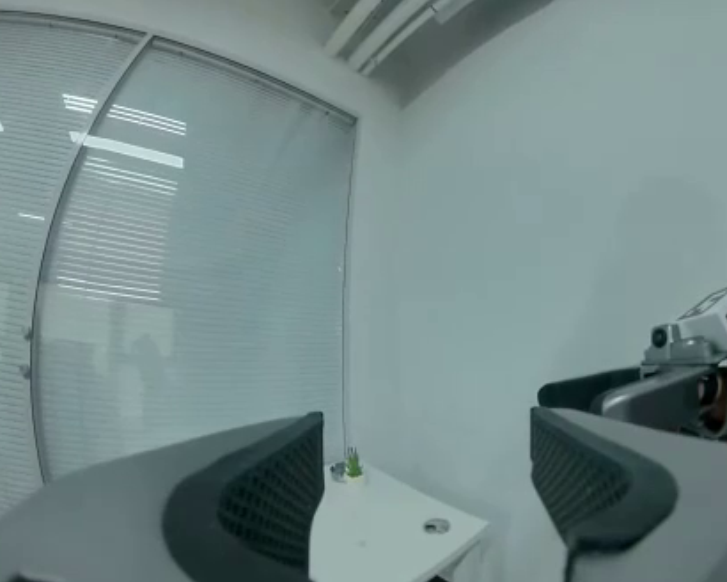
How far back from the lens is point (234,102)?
96.8 centimetres
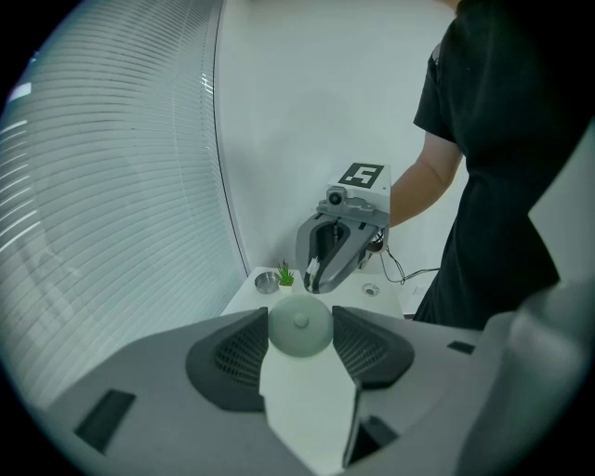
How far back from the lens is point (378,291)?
46.3 centimetres
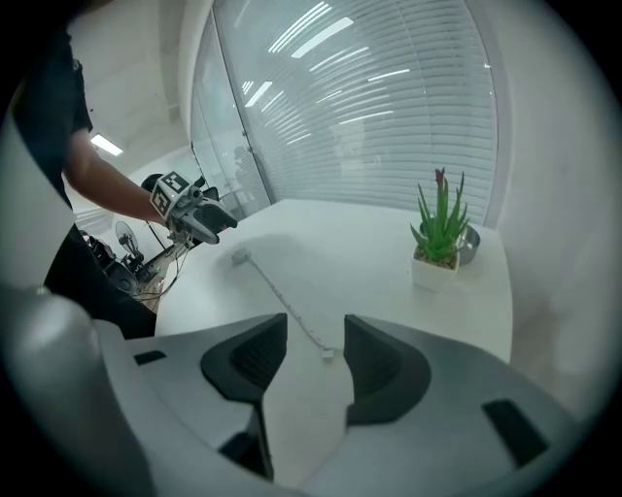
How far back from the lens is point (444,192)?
11.0 centimetres
